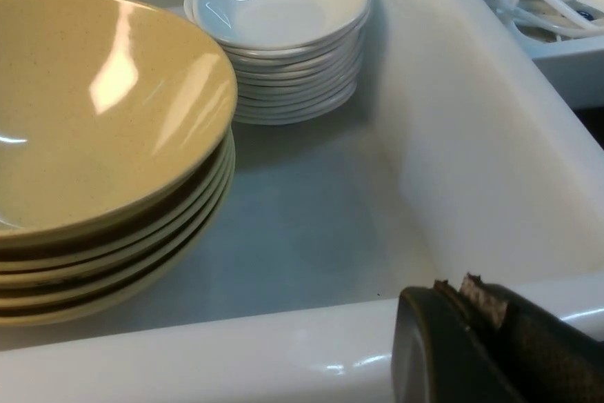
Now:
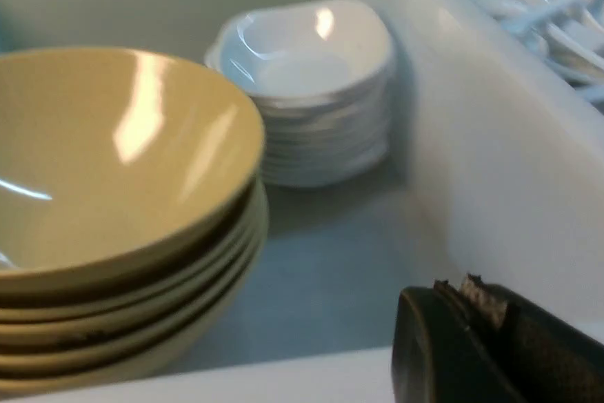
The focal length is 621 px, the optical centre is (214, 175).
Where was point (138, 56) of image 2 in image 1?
[118, 2]
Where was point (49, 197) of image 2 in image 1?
[26, 142]
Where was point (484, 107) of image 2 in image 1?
[449, 65]
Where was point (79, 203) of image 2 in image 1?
[57, 150]
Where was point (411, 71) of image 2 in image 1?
[384, 18]
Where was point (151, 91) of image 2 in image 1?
[129, 39]
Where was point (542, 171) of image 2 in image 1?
[497, 132]
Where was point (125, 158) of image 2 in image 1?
[101, 105]
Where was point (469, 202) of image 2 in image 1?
[431, 154]
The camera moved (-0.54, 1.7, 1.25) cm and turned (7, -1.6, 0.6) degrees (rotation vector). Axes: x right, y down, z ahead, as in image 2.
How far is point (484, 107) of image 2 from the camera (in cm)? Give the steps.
Same point in image 1: (449, 65)
Lens distortion: small
With the camera's turn undone = (449, 65) rotated by (-7, 1.6, -0.6) degrees = (465, 139)
Disparity in y = 139 - 107 = 32 px
Pixels from centre = 139 - 175 = -36 px
Depth = (focal length · move down - pixels from centre · move ahead) / disparity = (621 · 1.7 - (-36) · 1.25) / 32 = (1055.7 - (-45)) / 32 = 1100.7 / 32 = 34.4 cm
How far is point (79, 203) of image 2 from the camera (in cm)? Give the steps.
Same point in image 1: (57, 150)
Lens distortion: small
With the camera's turn undone = (57, 150) rotated by (-7, 1.6, -0.6) degrees = (75, 227)
Disparity in y = 227 - 203 = 24 px
Pixels from centre = 227 - 175 = 52 px
Depth = (focal length · move down - pixels from centre · move ahead) / disparity = (621 · 1.7 - 52 · 1.25) / 24 = (1055.7 - 65) / 24 = 990.7 / 24 = 41.3 cm
